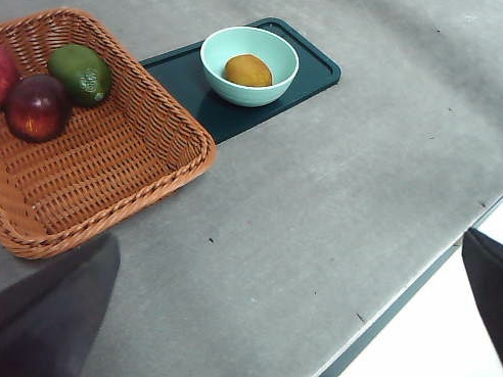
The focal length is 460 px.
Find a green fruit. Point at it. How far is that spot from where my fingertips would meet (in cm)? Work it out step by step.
Where the fingertips would meet: at (296, 243), depth ~ 12.3 cm
Green fruit: at (75, 64), depth ~ 49.6 cm
Ahead = object depth - fingertip depth = 49.6 - 12.3 = 37.3 cm
Right of the fingertips ~ -23.3 cm
Down from the fingertips ~ -10.1 cm
Distance = sqrt(ahead**2 + right**2 + down**2) = sqrt(37.3**2 + (-23.3)**2 + (-10.1)**2) = 45.1 cm
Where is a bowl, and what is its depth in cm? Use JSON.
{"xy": [229, 42], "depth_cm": 61.0}
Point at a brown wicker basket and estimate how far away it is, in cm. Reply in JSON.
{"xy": [47, 195], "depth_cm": 44.5}
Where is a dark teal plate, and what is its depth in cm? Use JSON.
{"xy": [177, 69], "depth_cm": 61.3}
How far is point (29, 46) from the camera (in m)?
0.539
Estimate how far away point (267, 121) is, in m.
0.581
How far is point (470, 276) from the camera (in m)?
0.117
